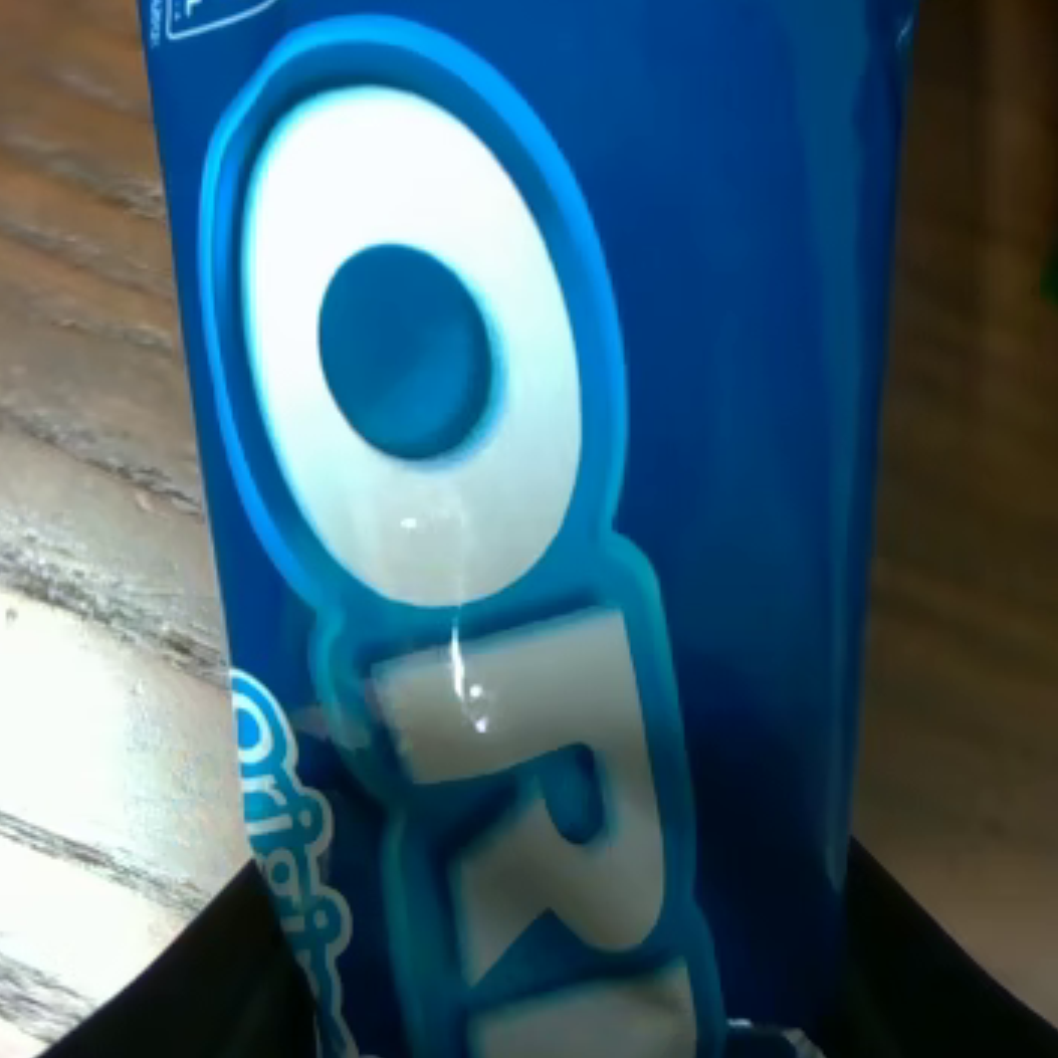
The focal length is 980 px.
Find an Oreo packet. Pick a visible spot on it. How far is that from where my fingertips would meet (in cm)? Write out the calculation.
Where the fingertips would meet: pixel (546, 876), depth ≈ 9.5 cm
Oreo packet: pixel (535, 185), depth ≈ 5.9 cm
Ahead = object depth - fingertip depth = 5.9 - 9.5 = -3.6 cm
Right of the fingertips ≈ -0.1 cm
Down from the fingertips ≈ -5.5 cm
Distance = √(ahead² + right² + down²) = √((-3.6)² + (-0.1)² + (-5.5)²) = 6.6 cm
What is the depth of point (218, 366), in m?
0.064
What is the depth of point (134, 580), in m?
0.094
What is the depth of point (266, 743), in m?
0.066
